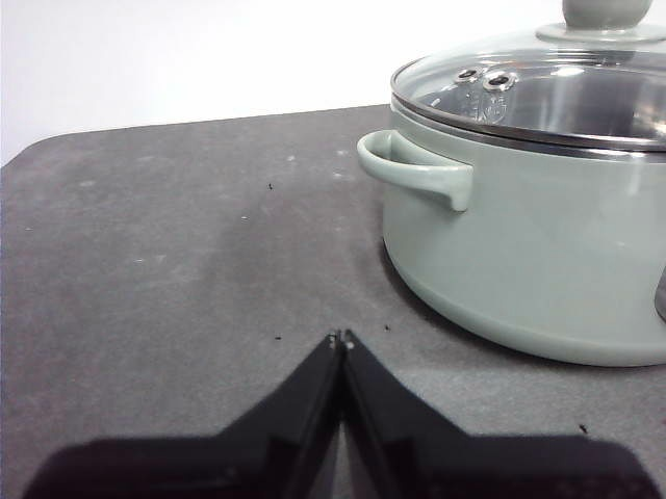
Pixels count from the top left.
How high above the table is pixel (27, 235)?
0.000m

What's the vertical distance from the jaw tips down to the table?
0.118m

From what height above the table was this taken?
0.212m

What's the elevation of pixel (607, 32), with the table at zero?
0.168m

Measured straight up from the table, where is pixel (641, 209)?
0.112m

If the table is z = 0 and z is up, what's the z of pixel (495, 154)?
0.128m

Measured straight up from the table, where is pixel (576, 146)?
0.136m

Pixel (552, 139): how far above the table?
0.138m

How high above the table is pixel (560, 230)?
0.098m

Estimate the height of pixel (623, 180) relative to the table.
0.124m

